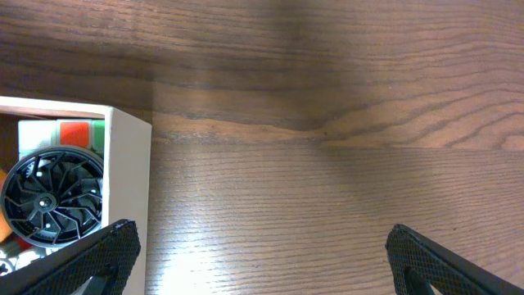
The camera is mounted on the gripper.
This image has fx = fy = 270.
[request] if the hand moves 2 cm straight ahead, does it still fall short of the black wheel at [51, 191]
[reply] yes
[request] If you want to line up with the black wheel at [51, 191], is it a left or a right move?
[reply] left
